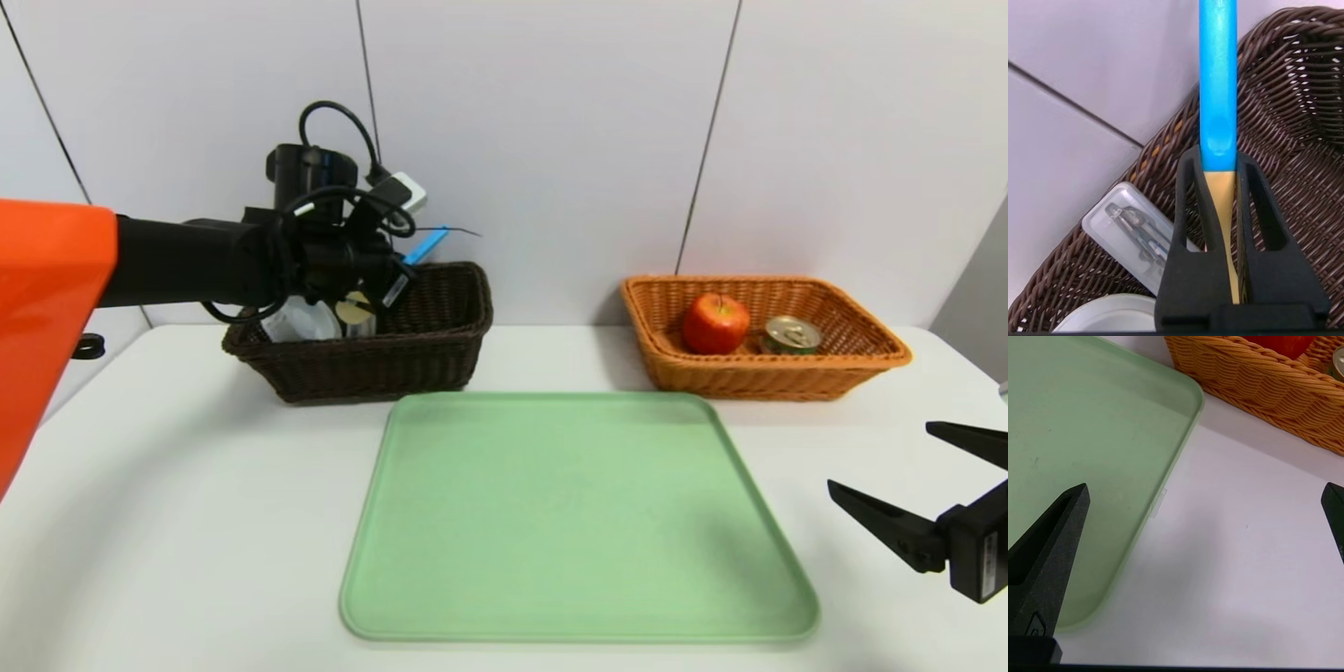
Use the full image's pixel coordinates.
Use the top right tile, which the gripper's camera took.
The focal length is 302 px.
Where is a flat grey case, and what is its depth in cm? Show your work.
Location: (1128, 226)
Endpoints: (1116, 259), (1160, 212)
Size in the image = √((1160 - 1116)² + (259 - 212)²) = 64 px
Physical size ≈ 3.7 cm
Depth = focal length · physical size / size in the image = 302 · 3.7 / 64 = 17.5 cm
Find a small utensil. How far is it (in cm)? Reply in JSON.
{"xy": [1217, 79], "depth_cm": 11.8}
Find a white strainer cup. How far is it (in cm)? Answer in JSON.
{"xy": [1109, 317], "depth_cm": 20.4}
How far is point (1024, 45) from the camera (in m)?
0.121
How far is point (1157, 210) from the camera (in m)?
0.176
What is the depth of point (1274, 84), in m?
0.195
